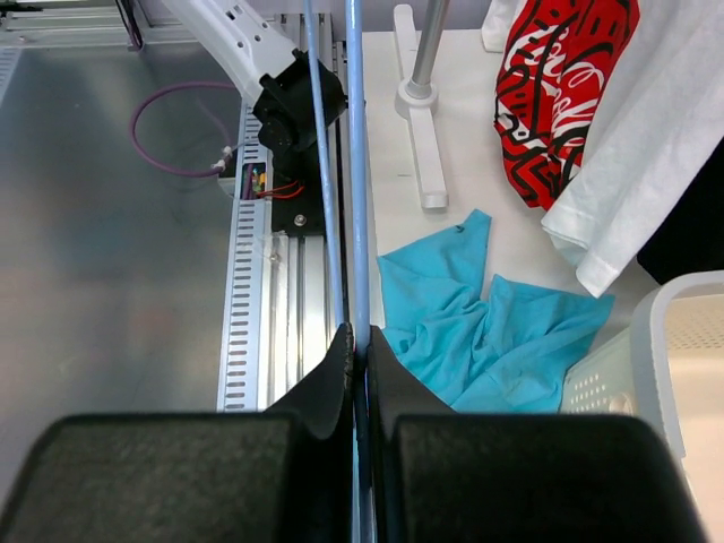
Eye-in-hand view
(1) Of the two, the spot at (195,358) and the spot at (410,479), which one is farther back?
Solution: That's the spot at (195,358).
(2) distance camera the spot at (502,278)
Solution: Roughly 0.482 meters.
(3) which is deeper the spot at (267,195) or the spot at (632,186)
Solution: The spot at (267,195) is the more distant one.
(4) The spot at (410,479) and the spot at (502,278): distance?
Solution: 0.473 meters
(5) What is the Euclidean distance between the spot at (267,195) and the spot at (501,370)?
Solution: It comes to 0.334 meters.
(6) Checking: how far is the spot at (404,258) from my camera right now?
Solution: It's 0.510 meters away.
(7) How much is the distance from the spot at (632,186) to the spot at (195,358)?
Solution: Approximately 0.420 meters.
